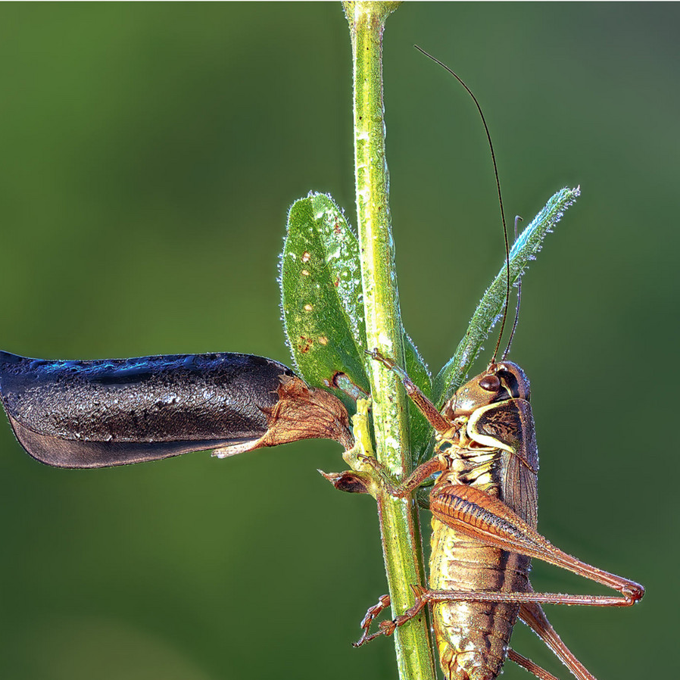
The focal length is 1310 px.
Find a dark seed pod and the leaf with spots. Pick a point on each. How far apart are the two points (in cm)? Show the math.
Dark seed pod: pixel (157, 407), depth ≈ 6.7 cm
Leaf with spots: pixel (333, 304), depth ≈ 7.4 cm
Gap across the image ≈ 1.1 cm
Depth gap = 7.4 − 6.7 = 0.7 cm
Straight-line distance = √(gap across the image² + depth gap²) = √(1.1² + 0.7²) = 1.3 cm
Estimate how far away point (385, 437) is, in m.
0.067
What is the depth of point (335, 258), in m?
0.074
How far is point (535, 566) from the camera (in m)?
0.093
